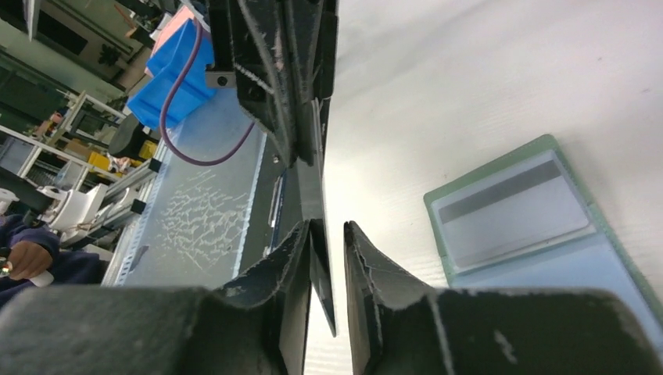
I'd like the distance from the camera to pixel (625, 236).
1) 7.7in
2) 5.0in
1
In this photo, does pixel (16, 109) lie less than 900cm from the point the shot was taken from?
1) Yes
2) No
1
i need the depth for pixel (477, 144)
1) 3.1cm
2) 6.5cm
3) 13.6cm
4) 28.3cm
4
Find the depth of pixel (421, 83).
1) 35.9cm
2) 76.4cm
1
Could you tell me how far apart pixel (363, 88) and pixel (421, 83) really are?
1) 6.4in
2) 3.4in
2
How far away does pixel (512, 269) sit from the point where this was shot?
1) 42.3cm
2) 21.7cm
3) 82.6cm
2
